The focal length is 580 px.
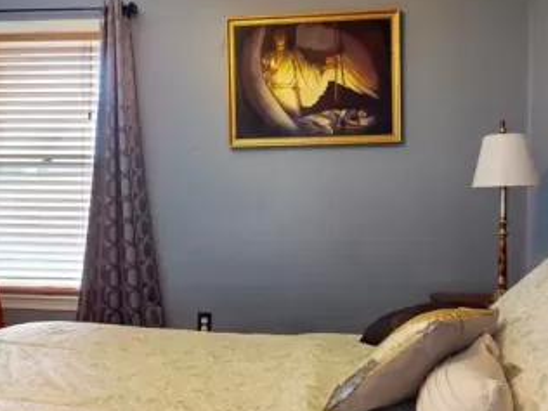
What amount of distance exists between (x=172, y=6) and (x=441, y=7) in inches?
55.1

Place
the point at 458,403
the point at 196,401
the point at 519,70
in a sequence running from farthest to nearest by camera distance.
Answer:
the point at 519,70, the point at 196,401, the point at 458,403

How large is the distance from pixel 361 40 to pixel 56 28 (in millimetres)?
1648

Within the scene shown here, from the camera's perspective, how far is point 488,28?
9.51 feet

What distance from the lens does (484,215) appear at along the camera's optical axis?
116 inches

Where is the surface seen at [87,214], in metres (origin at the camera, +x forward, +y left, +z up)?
(3.17, 1.00, -0.04)

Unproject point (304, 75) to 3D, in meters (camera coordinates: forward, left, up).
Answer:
(2.99, -0.16, 0.68)

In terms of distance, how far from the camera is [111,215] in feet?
10.0

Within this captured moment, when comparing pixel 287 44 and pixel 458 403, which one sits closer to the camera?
pixel 458 403

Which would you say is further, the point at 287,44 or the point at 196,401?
the point at 287,44

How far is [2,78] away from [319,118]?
1.77 meters

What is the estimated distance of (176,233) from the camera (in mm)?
3147

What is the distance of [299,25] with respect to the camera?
2.97m

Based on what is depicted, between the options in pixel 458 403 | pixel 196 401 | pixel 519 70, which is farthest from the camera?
pixel 519 70

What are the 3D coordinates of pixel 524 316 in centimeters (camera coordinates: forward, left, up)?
(136, -58, -26)

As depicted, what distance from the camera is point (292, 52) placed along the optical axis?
2984 mm

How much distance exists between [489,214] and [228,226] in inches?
53.2

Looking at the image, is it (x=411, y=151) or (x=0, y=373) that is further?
(x=411, y=151)

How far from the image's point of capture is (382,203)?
3.01 metres

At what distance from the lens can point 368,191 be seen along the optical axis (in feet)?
9.87

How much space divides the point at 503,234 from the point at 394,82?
99 centimetres

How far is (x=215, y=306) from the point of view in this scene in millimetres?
3139

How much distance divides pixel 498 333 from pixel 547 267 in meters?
0.29
